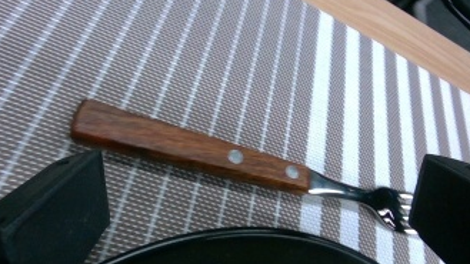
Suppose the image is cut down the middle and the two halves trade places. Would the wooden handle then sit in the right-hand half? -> Yes
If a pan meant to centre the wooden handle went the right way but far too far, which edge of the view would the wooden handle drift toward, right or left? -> Right
